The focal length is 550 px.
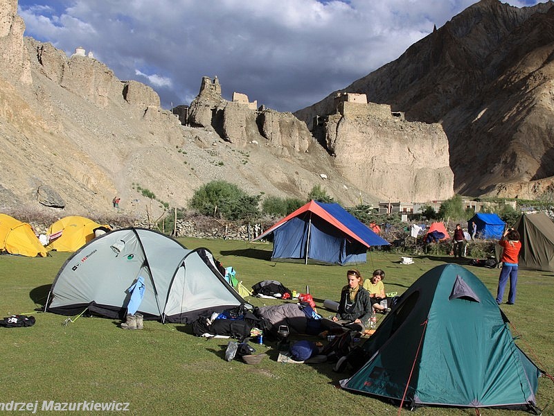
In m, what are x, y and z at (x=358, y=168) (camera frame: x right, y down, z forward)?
(9.99, -4.89, 67.36)

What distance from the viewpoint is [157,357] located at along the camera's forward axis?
7.74 m

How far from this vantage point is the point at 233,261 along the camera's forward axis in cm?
2040

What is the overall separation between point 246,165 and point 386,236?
93.9ft

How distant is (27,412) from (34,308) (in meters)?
5.21

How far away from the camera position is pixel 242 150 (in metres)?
57.2

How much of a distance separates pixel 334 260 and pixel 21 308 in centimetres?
1280

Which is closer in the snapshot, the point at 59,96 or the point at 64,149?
the point at 64,149

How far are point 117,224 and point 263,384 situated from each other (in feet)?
77.1

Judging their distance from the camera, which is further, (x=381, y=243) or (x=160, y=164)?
(x=160, y=164)

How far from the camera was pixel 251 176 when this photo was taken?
2127 inches

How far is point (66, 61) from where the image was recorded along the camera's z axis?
148 ft

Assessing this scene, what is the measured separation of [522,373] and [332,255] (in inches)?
584

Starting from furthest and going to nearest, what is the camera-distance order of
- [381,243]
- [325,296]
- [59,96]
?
[59,96] → [381,243] → [325,296]

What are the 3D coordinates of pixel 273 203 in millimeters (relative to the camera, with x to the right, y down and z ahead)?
(-291, -350, 42704)

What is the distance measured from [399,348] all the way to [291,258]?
48.6 ft

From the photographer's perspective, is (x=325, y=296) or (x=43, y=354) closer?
(x=43, y=354)

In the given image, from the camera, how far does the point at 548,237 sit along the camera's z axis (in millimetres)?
20783

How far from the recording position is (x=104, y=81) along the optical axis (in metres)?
47.1

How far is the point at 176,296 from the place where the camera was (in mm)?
10097

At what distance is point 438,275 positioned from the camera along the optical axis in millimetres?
7160

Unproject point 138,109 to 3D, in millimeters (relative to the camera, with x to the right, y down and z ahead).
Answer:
(-12437, -8828, 49872)

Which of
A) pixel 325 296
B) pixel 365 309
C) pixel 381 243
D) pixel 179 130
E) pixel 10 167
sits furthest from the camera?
pixel 179 130
